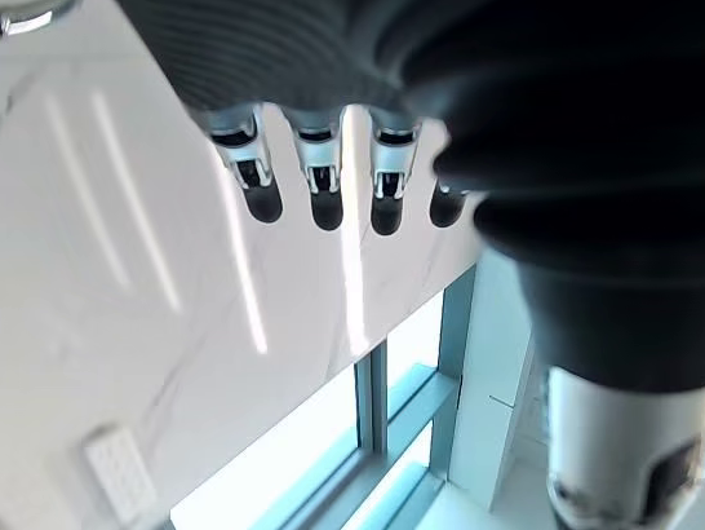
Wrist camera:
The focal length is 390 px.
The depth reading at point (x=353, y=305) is 102.2 centimeters.
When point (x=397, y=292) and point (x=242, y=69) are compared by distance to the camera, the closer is point (x=242, y=69).
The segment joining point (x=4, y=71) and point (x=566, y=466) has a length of 62.4 centimeters.
